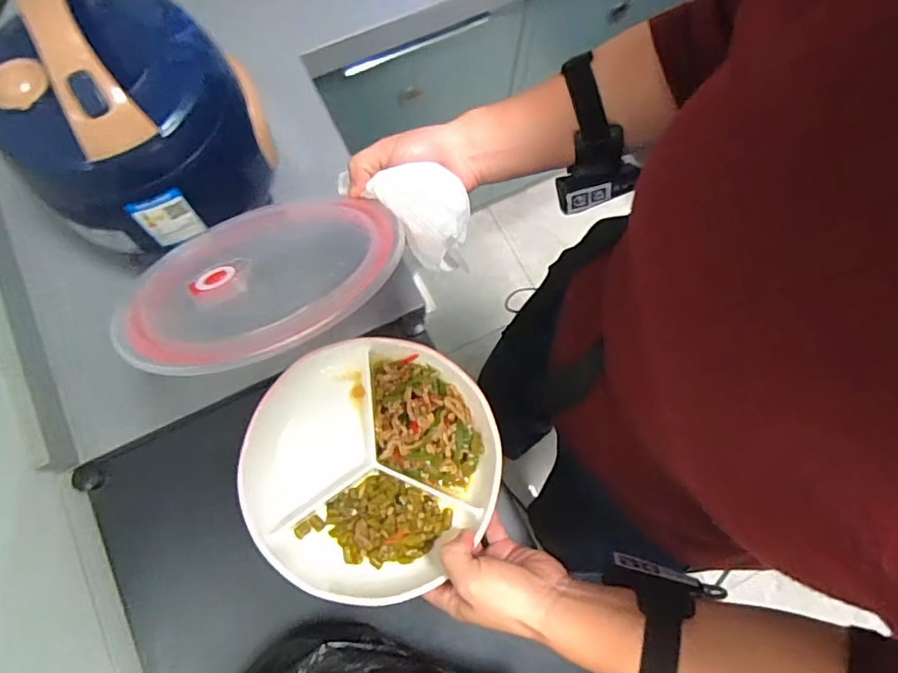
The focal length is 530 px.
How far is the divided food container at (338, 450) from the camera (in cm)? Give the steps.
Opposite edges: (368, 337), (368, 606)
Physical size ~ 21.7 cm
Apparent size = 606 - 337 = 269 px
Depth = focal length * physical size / apparent size = 530 * 21.7 / 269 = 42.8 cm
